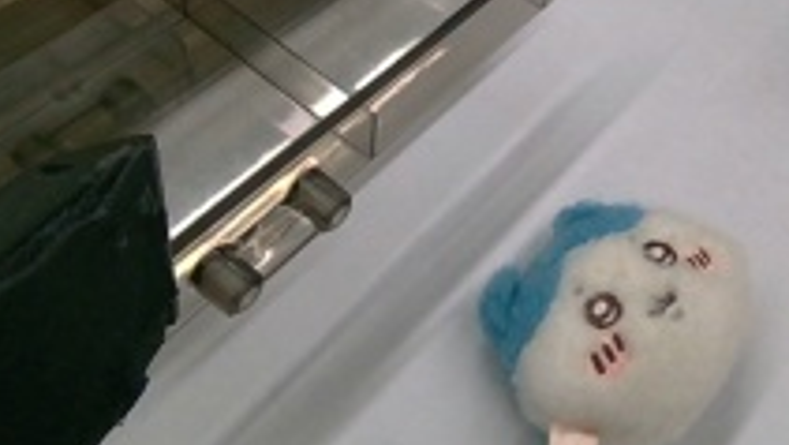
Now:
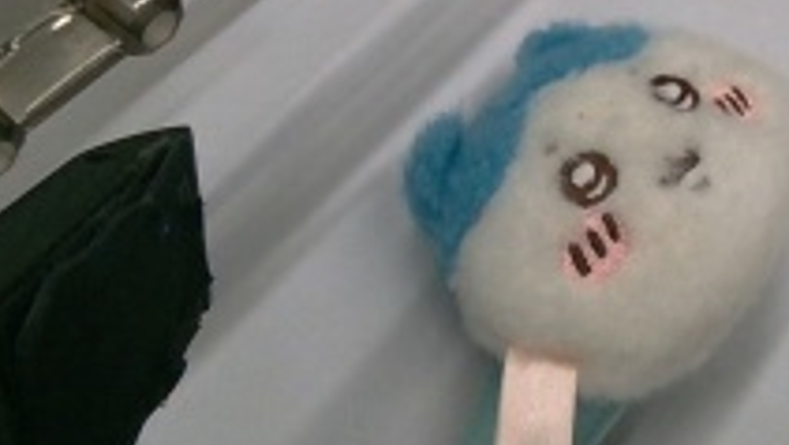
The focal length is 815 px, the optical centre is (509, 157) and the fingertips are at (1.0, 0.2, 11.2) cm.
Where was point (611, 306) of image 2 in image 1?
[619, 395]
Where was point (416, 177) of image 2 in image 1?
[488, 309]
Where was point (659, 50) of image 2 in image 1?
[650, 223]
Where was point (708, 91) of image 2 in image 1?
[682, 252]
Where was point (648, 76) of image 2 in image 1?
[642, 242]
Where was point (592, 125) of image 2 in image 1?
[605, 275]
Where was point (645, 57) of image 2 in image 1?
[640, 229]
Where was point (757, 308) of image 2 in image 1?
[719, 401]
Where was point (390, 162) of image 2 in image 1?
[466, 299]
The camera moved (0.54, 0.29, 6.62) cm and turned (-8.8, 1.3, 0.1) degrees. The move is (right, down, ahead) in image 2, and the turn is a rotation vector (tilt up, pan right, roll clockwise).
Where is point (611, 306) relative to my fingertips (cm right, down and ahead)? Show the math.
Match in image 1: (619, 395)
Lens distortion: small
Without the rotation = (619, 395) rotated by (8.8, -1.3, -0.1) degrees = (597, 263)
Shift in y = 263 - 306 = -43 px
Pixels from centre = 263 - 157 = 106 px
Depth = (focal length * move down - pixels from centre * move ahead) / shift = (815 * 0.29 - 106 * 6.62) / (-43) = (236.35 - 701.72) / (-43) = -465.37 / (-43) = 10.8 cm
Right of the camera = (x - centre x) * depth / focal length = (611 - 509) * 10.8 / 815 = 1.4 cm
Down from the camera = (y - centre y) * depth / focal length = (306 - 157) * 10.8 / 815 = 2.0 cm
Offset = (right, down, depth) - fingertips = (1.4, 2.0, 10.8) - (1.0, 0.2, 11.2) = (0.4, 1.8, -0.4) cm
Between the fingers? maybe
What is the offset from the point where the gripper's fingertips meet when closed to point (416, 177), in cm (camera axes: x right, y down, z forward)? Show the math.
Match in image 1: (488, 309)
Lens distortion: small
Without the rotation = (488, 309) rotated by (8.8, -1.3, -0.1) degrees = (470, 182)
Shift in x = 470 - 416 = 54 px
Pixels from centre = 470 - 509 = -39 px
Depth = (focal length * move right - pixels from centre * move ahead) / shift = (815 * 0.54 - (-39) * 6.62) / 54 = (440.1 - (-258.18)) / 54 = 698.28 / 54 = 12.9 cm
Right of the camera = (x - centre x) * depth / focal length = (416 - 509) * 12.9 / 815 = -1.5 cm
Down from the camera = (y - centre y) * depth / focal length = (177 - 157) * 12.9 / 815 = 0.3 cm
Offset = (right, down, depth) - fingertips = (-1.5, 0.3, 12.9) - (1.0, 0.2, 11.2) = (-2.5, 0.1, 1.7) cm
Between the fingers? no
